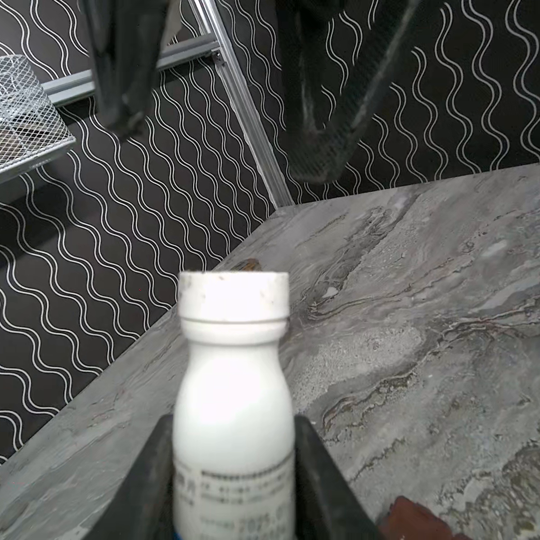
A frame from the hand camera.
(1) What camera-frame translation would place the white cap at 219,297 exactly where the white bottle at 234,407 is (left/right, up/down, forward/back)? Report lengths in centimeters.
Solution: right: 0.4 centimetres, down: 2.5 centimetres, back: 0.1 centimetres
(2) Is the white cap at 219,297 thinner than 2.4 centimetres in width? True or false?
Solution: true
